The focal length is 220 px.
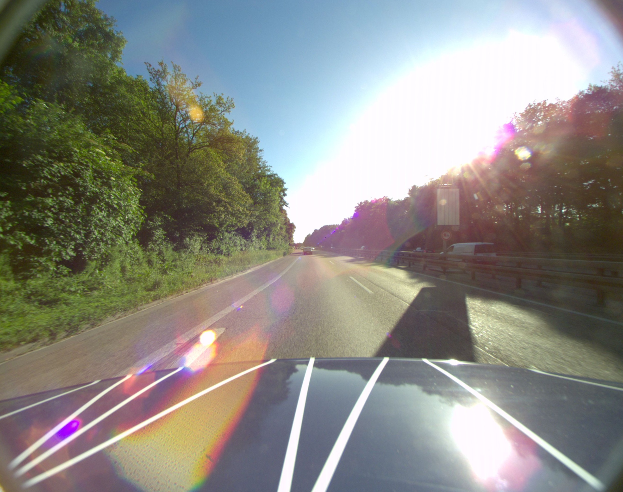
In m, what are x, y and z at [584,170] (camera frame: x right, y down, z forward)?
(20.60, -5.88, 16.59)

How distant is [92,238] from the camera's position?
7831mm

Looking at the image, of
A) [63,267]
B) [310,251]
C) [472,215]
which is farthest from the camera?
[310,251]

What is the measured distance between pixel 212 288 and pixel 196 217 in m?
7.26

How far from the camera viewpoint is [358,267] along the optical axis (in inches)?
640

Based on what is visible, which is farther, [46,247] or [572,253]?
[572,253]

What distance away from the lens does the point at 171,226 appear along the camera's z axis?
1270 centimetres

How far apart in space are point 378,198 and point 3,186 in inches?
3250

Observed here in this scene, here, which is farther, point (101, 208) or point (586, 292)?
point (101, 208)

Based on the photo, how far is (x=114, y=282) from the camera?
8.05 m

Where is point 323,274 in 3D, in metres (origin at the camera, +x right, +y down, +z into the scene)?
(0.66, 1.56, 12.93)

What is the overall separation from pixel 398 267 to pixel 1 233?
17.7 m

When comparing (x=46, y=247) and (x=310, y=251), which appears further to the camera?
(x=310, y=251)

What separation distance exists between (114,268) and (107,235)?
4.49 ft

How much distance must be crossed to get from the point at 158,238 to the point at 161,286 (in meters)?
5.40

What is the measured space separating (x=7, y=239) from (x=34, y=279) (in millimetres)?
1263

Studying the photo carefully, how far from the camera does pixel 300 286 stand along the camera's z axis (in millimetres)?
9375

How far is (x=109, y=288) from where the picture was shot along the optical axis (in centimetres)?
780

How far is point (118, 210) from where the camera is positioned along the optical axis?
8.68 meters

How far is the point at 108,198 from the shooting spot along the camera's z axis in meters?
8.42

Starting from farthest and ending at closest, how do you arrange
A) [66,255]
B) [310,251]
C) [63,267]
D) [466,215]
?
[310,251] > [466,215] > [63,267] > [66,255]

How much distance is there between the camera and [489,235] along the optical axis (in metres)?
27.1

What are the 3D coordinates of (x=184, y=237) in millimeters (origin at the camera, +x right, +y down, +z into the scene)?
(-8721, -748, 14939)
